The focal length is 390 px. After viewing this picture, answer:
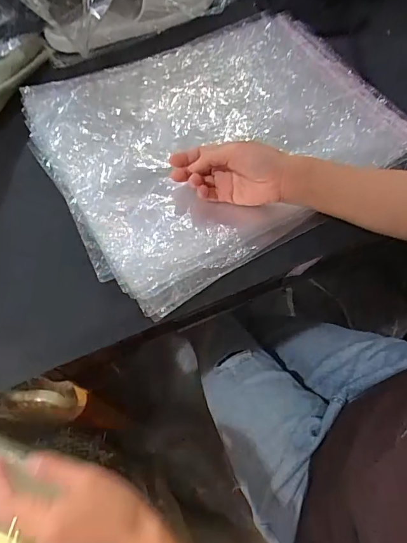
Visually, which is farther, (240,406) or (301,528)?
(240,406)

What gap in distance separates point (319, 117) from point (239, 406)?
0.426m

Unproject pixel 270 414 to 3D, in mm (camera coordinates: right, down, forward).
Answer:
(97, 207, 564)

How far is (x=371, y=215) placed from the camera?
0.425 metres

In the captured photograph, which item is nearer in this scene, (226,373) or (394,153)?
(394,153)

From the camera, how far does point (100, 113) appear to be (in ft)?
1.644

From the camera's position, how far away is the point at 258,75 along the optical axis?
54.2 cm

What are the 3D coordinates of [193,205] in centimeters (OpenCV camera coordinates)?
(-1.1, -7.5, 45.2)

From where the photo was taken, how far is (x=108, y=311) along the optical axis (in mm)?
393

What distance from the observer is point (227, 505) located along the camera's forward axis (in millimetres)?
1071

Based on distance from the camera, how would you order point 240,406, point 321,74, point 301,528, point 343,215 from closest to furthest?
point 343,215 → point 301,528 → point 321,74 → point 240,406

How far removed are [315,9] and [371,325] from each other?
908mm

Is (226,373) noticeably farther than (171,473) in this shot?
No

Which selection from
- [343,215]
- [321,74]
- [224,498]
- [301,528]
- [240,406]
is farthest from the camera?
[224,498]

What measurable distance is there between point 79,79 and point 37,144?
10.9 cm

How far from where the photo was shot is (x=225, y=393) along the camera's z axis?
2.071ft

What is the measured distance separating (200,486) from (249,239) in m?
0.915

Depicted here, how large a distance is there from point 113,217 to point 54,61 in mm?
278

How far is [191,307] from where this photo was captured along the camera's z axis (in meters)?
0.411

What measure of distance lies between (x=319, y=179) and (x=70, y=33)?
402 mm

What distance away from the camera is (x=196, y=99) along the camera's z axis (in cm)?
51.9

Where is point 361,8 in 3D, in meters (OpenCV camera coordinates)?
(0.258, -0.429, 0.647)

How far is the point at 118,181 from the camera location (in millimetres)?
455
